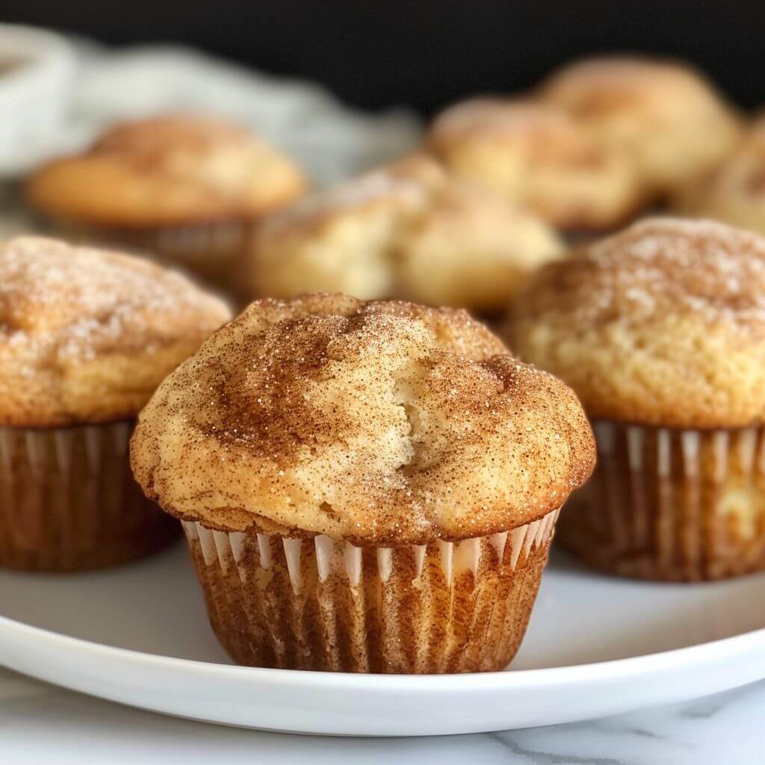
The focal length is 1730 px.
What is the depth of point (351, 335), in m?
0.310
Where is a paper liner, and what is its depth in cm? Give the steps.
Location: (370, 600)
Edges: (208, 600), (532, 600)
Size in the image = 532 - 208 = 324 px
Real size ≈ 5.8 cm
Distance = focal length · real size / size in the image = 1730 · 5.8 / 324 = 31.0 cm
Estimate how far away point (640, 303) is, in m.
0.362
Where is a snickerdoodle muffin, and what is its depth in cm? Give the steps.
Location: (364, 482)
Edges: (134, 432), (551, 528)
Size in the image = √((551 - 134)² + (528 - 432)²) = 428 px
Real size ≈ 7.5 cm
Distance = focal length · real size / size in the image = 1730 · 7.5 / 428 = 30.3 cm
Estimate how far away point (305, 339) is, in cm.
31.0
